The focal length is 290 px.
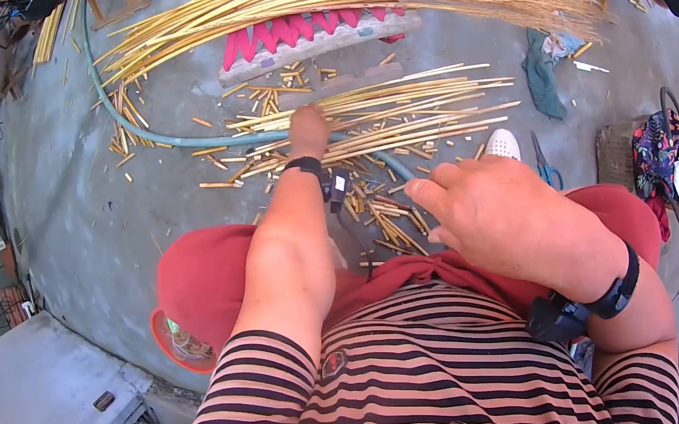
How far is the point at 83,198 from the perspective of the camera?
2.594 feet

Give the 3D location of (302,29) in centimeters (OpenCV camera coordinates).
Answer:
(-4.8, -23.7, 32.4)

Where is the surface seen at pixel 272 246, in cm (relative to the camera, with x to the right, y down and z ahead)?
(-7.0, 3.6, 29.9)

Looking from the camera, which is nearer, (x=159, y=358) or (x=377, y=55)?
(x=377, y=55)

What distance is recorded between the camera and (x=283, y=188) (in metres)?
0.379

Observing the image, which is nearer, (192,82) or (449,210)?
(449,210)

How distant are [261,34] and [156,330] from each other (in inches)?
35.13

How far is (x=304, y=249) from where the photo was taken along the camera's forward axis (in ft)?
1.027

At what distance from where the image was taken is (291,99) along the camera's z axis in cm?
62.2

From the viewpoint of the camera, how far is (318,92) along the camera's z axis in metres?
0.592

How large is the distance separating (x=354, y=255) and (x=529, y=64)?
65.0cm

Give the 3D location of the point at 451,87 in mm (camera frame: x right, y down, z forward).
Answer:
(251, -279, 578)

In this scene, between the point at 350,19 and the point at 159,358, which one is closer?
the point at 350,19

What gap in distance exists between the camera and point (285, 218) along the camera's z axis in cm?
32.9

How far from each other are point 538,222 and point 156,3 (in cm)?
106.9

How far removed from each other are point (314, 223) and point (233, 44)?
0.280 meters

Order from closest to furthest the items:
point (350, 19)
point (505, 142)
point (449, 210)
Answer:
point (449, 210)
point (350, 19)
point (505, 142)

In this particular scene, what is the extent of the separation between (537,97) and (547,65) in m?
0.087

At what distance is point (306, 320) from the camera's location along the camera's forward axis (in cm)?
24.3

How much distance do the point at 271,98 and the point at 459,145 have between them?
0.446 metres

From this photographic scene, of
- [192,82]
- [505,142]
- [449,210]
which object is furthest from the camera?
[192,82]

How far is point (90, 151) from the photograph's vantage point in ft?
2.445

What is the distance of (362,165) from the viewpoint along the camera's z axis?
0.649 m
